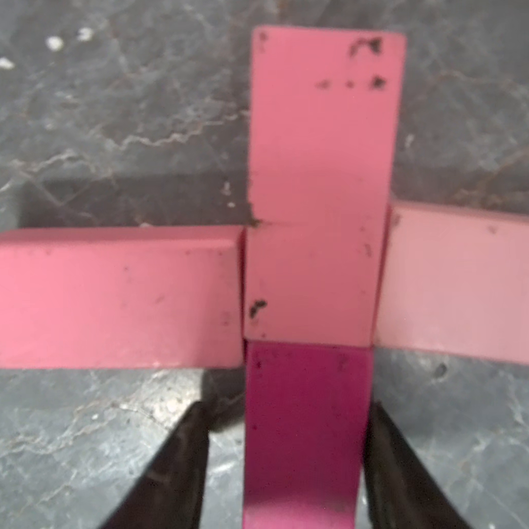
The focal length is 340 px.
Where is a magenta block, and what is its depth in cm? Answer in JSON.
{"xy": [307, 435], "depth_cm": 8.0}
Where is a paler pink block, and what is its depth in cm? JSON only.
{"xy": [525, 287], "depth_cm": 7.3}
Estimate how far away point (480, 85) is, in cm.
7.8
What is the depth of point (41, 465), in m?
0.103
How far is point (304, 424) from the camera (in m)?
0.079
